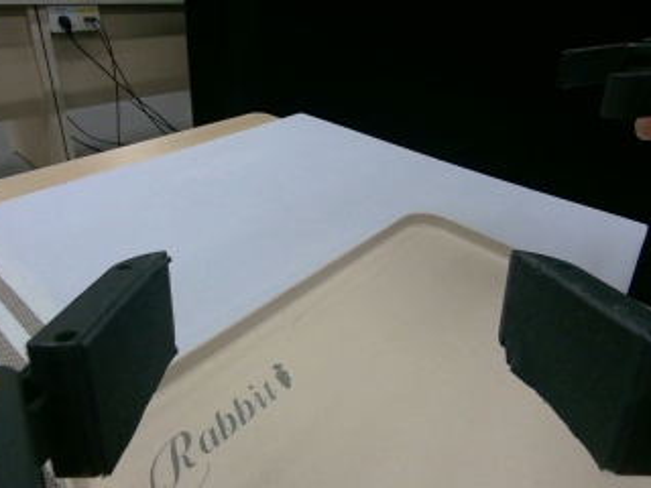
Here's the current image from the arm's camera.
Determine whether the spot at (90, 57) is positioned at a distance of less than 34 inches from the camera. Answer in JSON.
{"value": false}

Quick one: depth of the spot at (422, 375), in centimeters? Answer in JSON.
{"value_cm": 29.4}

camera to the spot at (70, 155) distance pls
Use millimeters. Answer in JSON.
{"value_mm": 1722}

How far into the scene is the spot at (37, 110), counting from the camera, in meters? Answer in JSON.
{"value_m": 1.563}

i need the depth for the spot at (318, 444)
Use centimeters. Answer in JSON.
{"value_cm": 24.3}

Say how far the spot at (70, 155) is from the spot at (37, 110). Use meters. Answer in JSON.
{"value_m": 0.210}

